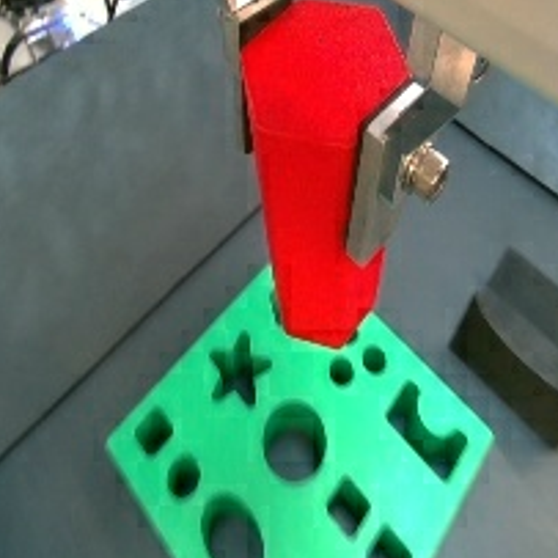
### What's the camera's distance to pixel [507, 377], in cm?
Roughly 40.2 cm from the viewpoint.

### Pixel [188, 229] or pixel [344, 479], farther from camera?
Pixel [188, 229] is the farther one.

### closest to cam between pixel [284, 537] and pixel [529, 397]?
pixel [284, 537]

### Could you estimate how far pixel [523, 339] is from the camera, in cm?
Looks like 44.3 cm.

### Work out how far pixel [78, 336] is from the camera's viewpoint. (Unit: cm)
41.7 cm.

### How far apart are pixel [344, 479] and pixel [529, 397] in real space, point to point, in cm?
Just about 18.7 cm.

